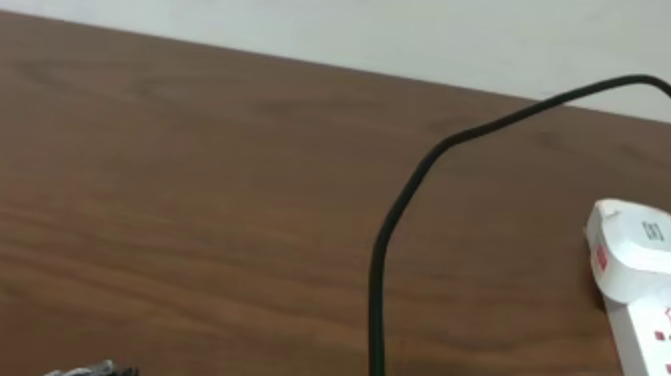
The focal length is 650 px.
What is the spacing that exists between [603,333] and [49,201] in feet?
1.080

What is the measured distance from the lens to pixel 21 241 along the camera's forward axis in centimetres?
38.1

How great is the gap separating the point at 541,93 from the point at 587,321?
311mm

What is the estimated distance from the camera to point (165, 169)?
1.474ft

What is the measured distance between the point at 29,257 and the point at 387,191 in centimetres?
20.9

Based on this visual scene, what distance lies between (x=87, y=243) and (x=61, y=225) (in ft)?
0.080

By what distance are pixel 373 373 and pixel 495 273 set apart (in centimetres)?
10.7

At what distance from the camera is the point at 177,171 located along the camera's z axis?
0.448 meters

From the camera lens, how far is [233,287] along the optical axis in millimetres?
353

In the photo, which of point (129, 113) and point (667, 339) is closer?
point (667, 339)

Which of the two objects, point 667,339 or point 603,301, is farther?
point 603,301

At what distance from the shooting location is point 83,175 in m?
0.440

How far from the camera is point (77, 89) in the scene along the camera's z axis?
1.783 feet

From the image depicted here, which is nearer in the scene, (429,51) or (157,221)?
(157,221)

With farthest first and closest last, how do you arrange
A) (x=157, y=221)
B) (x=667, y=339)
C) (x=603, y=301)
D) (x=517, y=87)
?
(x=517, y=87) → (x=157, y=221) → (x=603, y=301) → (x=667, y=339)

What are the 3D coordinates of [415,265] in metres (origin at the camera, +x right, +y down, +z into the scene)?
(0.047, 0.044, 0.374)

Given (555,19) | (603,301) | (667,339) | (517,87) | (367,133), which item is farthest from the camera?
(517,87)

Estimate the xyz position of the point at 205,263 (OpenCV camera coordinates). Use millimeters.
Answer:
(-68, 41, 370)

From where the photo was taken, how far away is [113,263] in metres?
0.368

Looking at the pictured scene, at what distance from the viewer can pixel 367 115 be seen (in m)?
0.534

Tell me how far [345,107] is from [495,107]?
136 mm

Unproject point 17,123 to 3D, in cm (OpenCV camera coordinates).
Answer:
(-21.7, -4.6, 49.1)

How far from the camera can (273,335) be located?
0.326 meters
